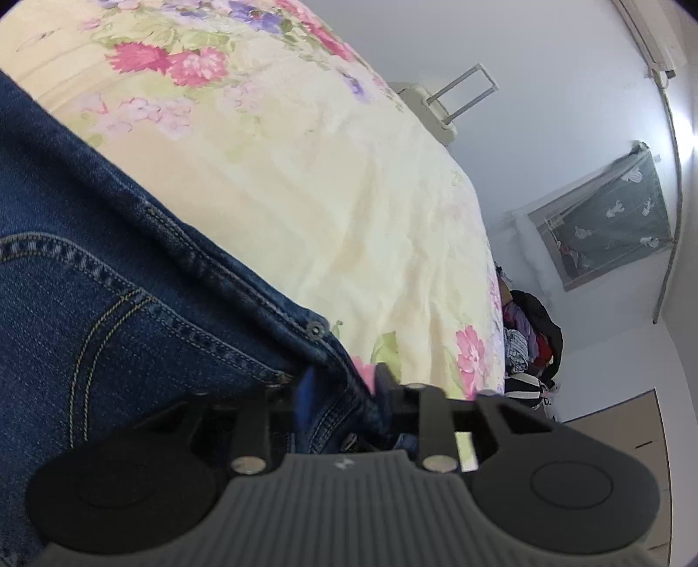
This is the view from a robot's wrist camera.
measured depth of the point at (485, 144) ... 162cm
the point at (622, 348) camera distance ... 215cm
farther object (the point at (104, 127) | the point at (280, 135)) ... The point at (280, 135)
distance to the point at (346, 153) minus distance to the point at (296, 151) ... 6cm
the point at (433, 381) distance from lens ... 26cm
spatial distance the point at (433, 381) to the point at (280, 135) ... 25cm
